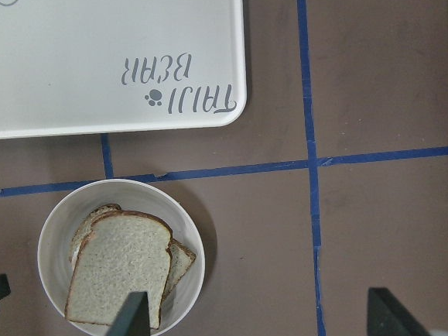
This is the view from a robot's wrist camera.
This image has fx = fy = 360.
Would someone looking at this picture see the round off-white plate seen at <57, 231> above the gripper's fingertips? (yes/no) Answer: Yes
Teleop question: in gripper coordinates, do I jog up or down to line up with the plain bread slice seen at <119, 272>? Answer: Down
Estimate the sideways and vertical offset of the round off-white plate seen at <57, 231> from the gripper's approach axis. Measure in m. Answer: Left by 0.219 m; down by 0.048 m
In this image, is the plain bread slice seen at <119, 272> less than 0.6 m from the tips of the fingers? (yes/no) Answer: Yes
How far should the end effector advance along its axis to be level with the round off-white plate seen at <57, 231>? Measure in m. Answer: About 0.268 m
